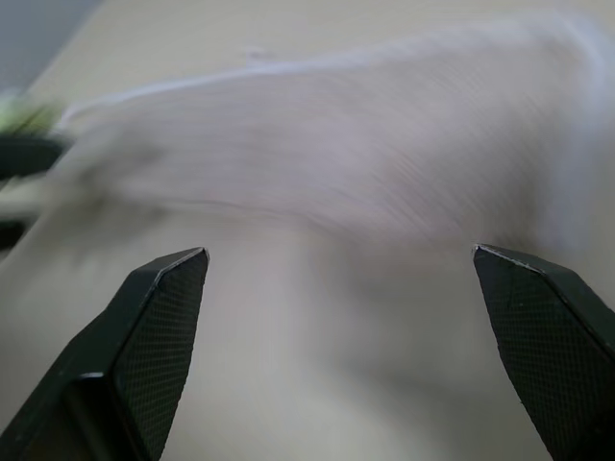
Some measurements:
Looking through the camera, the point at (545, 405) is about 6.9 cm away.
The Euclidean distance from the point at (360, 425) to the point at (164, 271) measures 8.4 cm.
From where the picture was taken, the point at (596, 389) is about 5.8 cm away.
